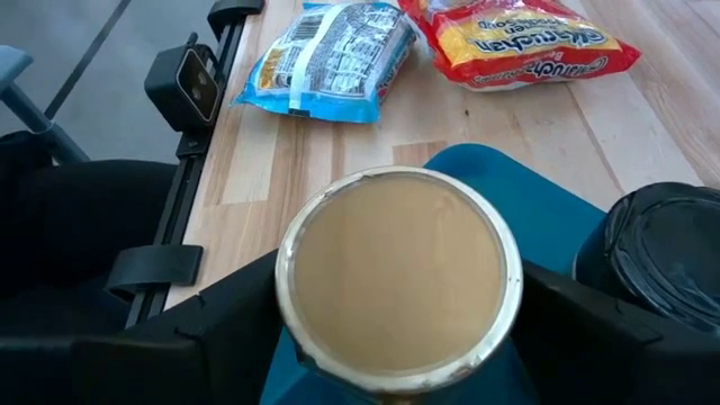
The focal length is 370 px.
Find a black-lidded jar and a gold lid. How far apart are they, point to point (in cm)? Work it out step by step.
Black-lidded jar: pixel (665, 253), depth ≈ 8.7 cm
Gold lid: pixel (401, 270), depth ≈ 8.5 cm
Difference across the image ≈ 6.4 cm
Depth difference = 8.7 - 8.5 = 0.2 cm
Total distance = sqrt(difference across the image^2 + depth difference^2) = sqrt(6.4^2 + 0.2^2) = 6.4 cm
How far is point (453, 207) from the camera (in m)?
0.093
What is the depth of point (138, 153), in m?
1.485
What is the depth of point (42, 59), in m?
2.022
